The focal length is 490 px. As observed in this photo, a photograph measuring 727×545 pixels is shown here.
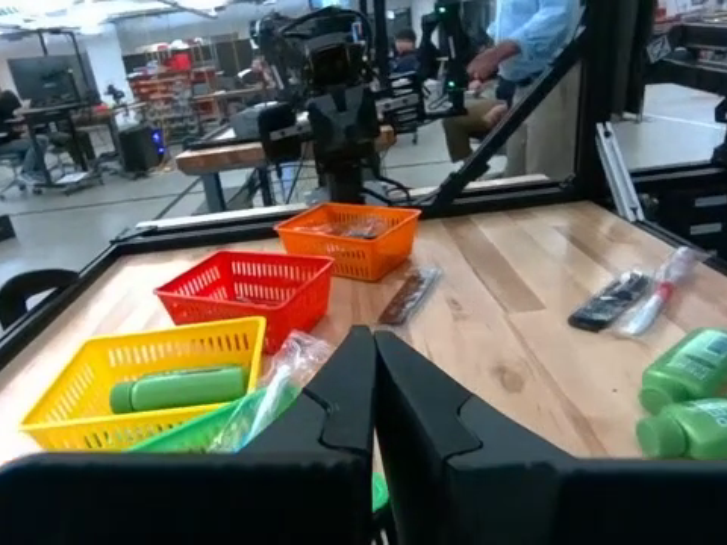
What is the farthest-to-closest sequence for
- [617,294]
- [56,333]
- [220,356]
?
[56,333] > [617,294] > [220,356]

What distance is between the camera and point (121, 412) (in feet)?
1.185

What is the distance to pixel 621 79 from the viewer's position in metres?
0.761

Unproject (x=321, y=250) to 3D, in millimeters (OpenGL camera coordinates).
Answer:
(-55, 28, -635)

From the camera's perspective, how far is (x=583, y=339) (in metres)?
0.456

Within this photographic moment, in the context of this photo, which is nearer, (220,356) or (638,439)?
(638,439)

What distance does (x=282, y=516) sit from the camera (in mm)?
35

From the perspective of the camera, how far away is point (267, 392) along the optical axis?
12.16 inches

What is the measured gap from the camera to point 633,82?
0.787m

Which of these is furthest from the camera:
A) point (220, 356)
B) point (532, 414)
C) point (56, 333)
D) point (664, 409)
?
point (56, 333)

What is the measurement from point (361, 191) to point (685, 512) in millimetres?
734

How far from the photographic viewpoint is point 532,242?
0.688 metres

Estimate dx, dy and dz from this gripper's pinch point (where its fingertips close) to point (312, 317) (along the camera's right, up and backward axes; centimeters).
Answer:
(-5.8, -2.8, -41.5)

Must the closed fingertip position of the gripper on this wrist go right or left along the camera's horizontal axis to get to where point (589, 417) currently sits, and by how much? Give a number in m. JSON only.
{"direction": "right", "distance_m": 0.161}

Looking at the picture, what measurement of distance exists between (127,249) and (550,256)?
2.236 feet

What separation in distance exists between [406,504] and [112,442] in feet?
1.083

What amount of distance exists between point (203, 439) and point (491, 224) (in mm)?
584

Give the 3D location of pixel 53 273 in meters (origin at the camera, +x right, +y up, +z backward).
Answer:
(-0.437, -0.001, -0.660)

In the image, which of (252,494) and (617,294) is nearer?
(252,494)

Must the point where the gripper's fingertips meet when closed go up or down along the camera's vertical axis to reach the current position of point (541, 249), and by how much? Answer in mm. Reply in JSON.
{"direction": "up", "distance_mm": 51}

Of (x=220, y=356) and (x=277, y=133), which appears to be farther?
(x=277, y=133)

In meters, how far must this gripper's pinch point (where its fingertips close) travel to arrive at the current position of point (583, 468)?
0.076

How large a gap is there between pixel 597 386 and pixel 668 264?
0.216m

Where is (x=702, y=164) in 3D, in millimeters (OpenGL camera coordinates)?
(586, 188, -888)

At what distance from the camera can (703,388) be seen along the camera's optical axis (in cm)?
34.8

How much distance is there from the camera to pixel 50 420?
35.2 cm

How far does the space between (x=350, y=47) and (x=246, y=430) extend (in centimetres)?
44.4
